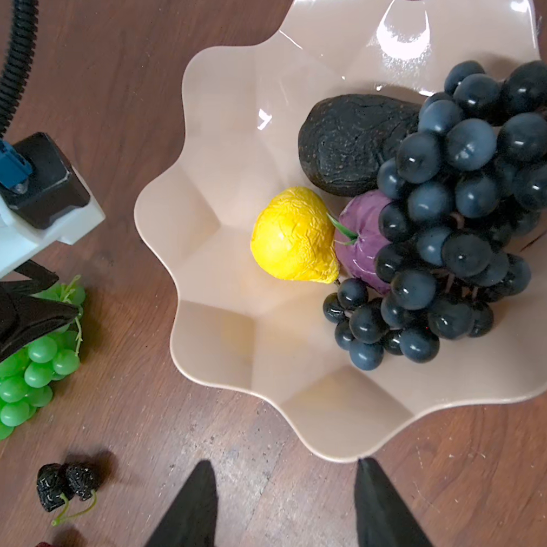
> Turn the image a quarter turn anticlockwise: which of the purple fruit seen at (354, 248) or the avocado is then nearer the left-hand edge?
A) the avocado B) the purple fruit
A
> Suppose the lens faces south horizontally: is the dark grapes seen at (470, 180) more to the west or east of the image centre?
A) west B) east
A
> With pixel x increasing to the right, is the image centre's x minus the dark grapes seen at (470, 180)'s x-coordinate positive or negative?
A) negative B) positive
A
